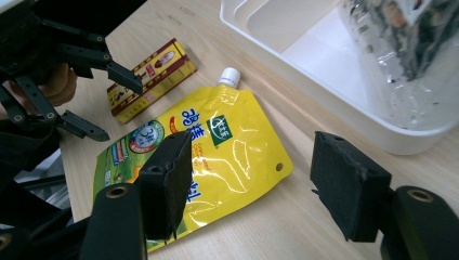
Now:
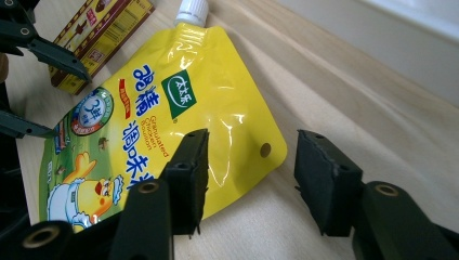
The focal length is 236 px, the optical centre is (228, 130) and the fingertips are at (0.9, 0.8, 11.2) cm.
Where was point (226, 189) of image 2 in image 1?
[251, 192]
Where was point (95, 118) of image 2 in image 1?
[149, 142]
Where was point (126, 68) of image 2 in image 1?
[176, 109]
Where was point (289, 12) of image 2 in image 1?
[293, 87]
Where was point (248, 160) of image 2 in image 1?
[267, 174]
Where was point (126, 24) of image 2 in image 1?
[175, 78]
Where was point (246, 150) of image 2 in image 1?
[266, 167]
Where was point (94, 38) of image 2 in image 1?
[151, 85]
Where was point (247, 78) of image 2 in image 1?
[267, 125]
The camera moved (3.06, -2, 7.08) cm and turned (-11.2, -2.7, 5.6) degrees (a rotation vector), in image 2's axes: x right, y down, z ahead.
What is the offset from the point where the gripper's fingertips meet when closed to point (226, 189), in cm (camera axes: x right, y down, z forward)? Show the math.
Same point in image 1: (251, 192)
Lens distortion: small
Without the rotation = (251, 192) rotated by (11.2, 2.7, -5.6) degrees = (265, 142)
Disparity in y = 142 - 189 = -47 px
Pixels from centre = 142 - 130 = 12 px
Depth = (focal length * move down - pixels from centre * move ahead) / disparity = (236 * (-2) - 12 * 7.08) / (-47) = (-472 - 84.96) / (-47) = -556.96 / (-47) = 11.9 cm
Right of the camera = (x - centre x) * depth / focal length = (226 - 228) * 11.9 / 236 = -0.1 cm
Down from the camera = (y - centre y) * depth / focal length = (189 - 130) * 11.9 / 236 = 3.0 cm
Offset = (right, down, depth) - fingertips = (-0.1, 3.0, 11.9) - (0.9, 0.8, 11.2) = (-1.0, 2.2, 0.7) cm
Between the fingers? no
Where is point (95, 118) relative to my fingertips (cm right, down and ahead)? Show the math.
Same point in image 1: (149, 142)
Lens distortion: small
Without the rotation = (149, 142) rotated by (11.2, 2.7, -5.6) degrees = (160, 103)
Disparity in x = 160 - 95 = 65 px
Pixels from centre = 160 - 228 = -68 px
Depth = (focal length * move right - pixels from centre * move ahead) / disparity = (236 * 3.06 - (-68) * 7.08) / 65 = (722.16 - (-481.44)) / 65 = 1203.6 / 65 = 18.5 cm
Right of the camera = (x - centre x) * depth / focal length = (95 - 228) * 18.5 / 236 = -10.4 cm
Down from the camera = (y - centre y) * depth / focal length = (118 - 130) * 18.5 / 236 = -0.9 cm
Offset = (right, down, depth) - fingertips = (-10.4, -0.9, 18.5) - (0.9, 0.8, 11.2) = (-11.3, -1.7, 7.3) cm
Between the fingers? no
